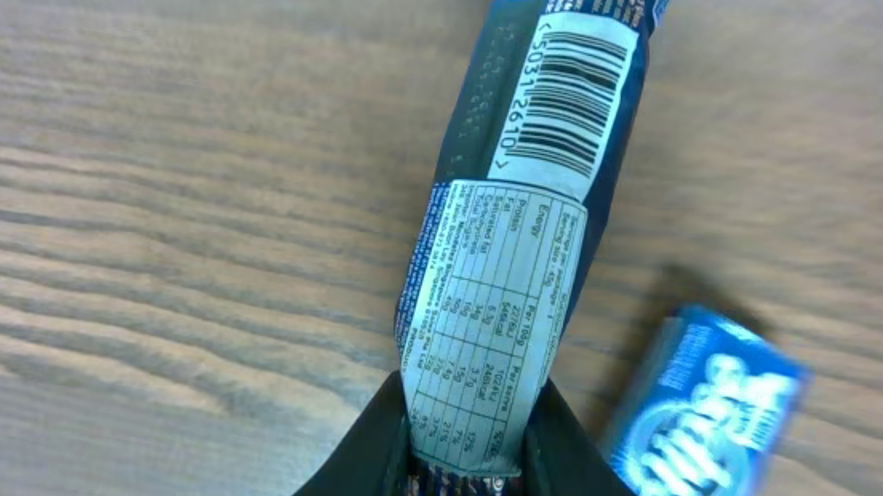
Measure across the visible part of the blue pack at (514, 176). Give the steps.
True span ~ 2.8 cm
Edges: (441, 152), (608, 208)
Span in pixels = sqrt((608 - 441)**2 + (208 - 152)**2) = 176 px
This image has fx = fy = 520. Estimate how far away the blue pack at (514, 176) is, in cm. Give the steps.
Distance from the camera = focal length * true span / span in pixels = 520 * 2.8 / 176 = 8.3 cm
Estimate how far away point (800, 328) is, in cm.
17.5
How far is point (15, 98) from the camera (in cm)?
20.1
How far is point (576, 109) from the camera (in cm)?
7.6
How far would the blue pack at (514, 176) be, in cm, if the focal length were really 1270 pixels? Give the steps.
Distance from the camera = focal length * true span / span in pixels = 1270 * 2.8 / 176 = 20.2 cm
